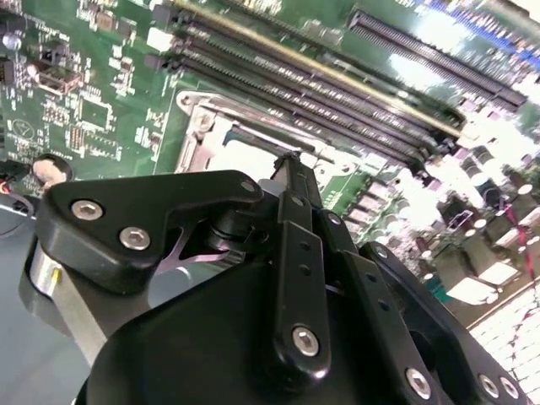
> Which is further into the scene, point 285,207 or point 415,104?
Point 415,104 is more distant.
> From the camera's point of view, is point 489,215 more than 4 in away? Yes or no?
yes
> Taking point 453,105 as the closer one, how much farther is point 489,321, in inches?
Around 1.4 in, I think.
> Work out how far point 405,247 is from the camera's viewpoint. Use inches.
Its depth is about 8.8 in.
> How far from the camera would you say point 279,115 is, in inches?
Maybe 6.8 in.
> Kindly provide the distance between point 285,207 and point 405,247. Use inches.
I'd say 5.6 in.
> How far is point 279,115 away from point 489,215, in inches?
Around 5.6 in, point to point.
